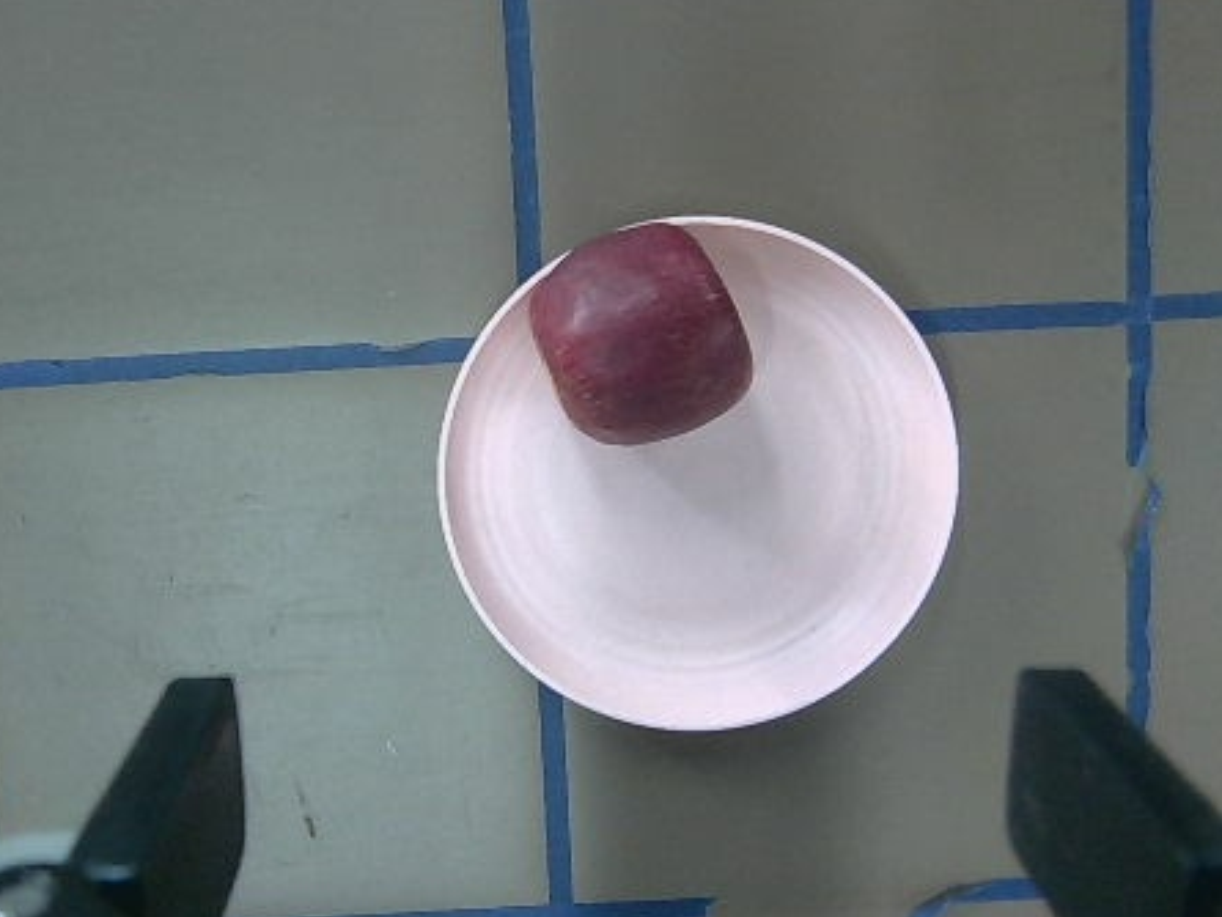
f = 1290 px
grip width for the dark red apple: 6.4 cm
the dark red apple distance to camera: 42.7 cm
